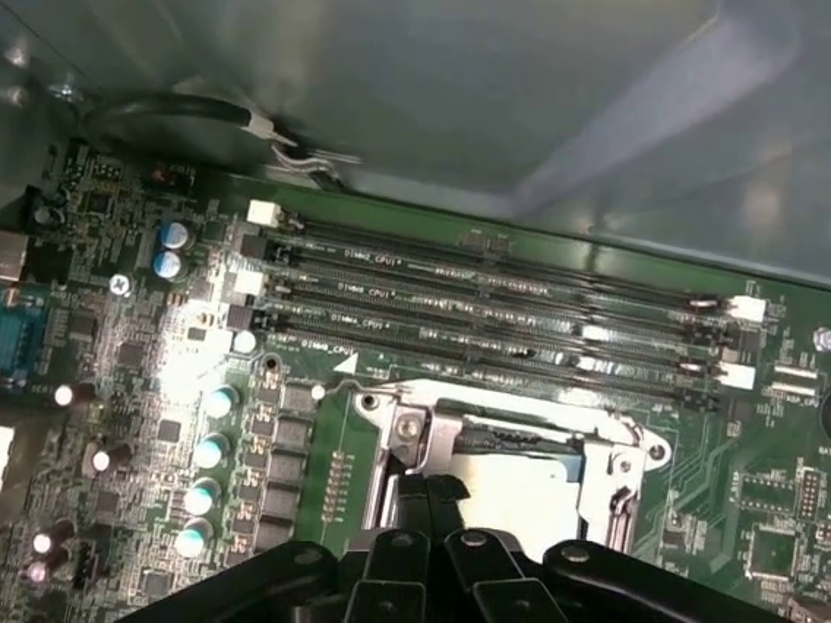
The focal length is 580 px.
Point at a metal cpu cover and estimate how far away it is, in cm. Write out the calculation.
Position in the image: (525, 454)
Opposite edges: (376, 452), (639, 496)
Size in pixels = √((639 − 376)² + (496 − 452)²) = 267 px
Real size ≈ 8.3 cm
Distance from the camera = focal length × real size ÷ size in pixels = 580 × 8.3 ÷ 267 = 18.0 cm
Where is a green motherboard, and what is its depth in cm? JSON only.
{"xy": [180, 282], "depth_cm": 18.0}
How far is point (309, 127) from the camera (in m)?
0.14
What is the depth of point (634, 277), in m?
0.19
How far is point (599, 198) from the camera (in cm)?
14.2
